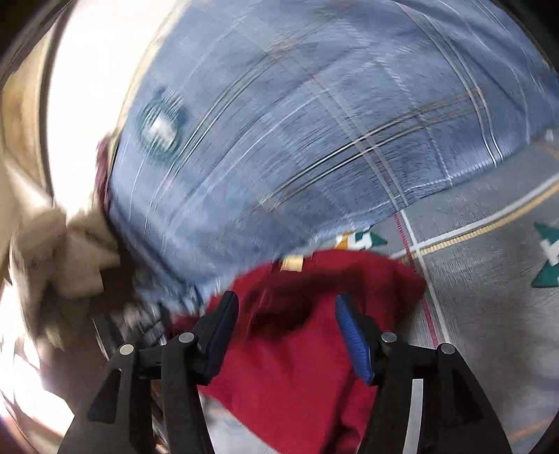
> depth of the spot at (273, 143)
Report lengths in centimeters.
about 30.0 cm
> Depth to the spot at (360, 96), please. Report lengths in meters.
about 0.214 m
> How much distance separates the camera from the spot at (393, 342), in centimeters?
about 7.0 cm
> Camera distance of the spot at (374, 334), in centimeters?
about 8.0 cm
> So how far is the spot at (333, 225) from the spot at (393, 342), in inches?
about 11.3 in
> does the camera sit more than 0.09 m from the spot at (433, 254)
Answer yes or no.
yes
